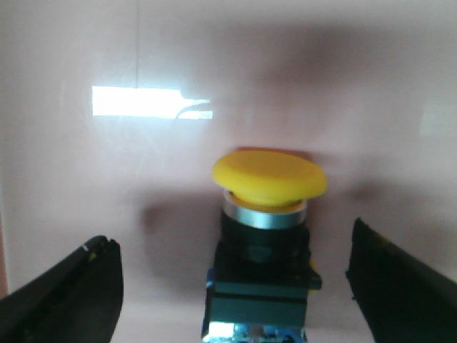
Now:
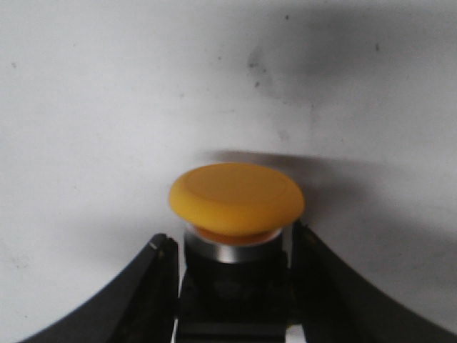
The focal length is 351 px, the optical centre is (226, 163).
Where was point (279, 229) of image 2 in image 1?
on the gripper
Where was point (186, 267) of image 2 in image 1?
on the gripper
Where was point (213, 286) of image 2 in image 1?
moved
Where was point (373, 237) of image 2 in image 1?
out of view
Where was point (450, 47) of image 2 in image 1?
out of view
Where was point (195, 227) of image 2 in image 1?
moved
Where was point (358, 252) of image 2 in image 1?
out of view
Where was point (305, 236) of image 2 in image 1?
on the gripper
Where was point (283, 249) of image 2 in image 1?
on the gripper
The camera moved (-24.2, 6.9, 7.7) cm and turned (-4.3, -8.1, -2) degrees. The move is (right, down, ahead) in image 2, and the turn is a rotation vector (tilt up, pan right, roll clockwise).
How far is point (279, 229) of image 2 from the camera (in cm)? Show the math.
Match in image 1: it moves with the camera, so can't triangulate
Depth: about 9.9 cm
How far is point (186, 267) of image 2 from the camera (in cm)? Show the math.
Match in image 1: it moves with the camera, so can't triangulate
Depth: about 9.0 cm
